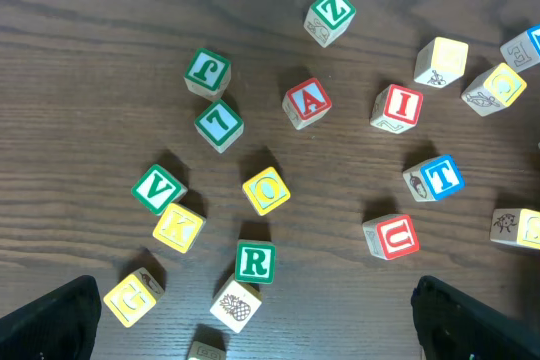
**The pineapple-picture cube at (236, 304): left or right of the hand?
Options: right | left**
left

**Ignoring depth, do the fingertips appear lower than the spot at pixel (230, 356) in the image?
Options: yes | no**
no

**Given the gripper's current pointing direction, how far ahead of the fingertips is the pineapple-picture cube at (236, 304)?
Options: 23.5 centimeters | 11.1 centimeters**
11.1 centimeters

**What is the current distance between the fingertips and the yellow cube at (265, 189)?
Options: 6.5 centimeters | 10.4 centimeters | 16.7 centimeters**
16.7 centimeters

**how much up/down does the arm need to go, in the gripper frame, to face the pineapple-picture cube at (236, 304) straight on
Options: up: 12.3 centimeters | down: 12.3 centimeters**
down: 12.3 centimeters

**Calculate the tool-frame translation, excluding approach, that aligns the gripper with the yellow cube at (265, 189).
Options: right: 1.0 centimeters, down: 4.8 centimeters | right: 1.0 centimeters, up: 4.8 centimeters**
right: 1.0 centimeters, down: 4.8 centimeters

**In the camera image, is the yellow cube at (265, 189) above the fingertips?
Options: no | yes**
yes

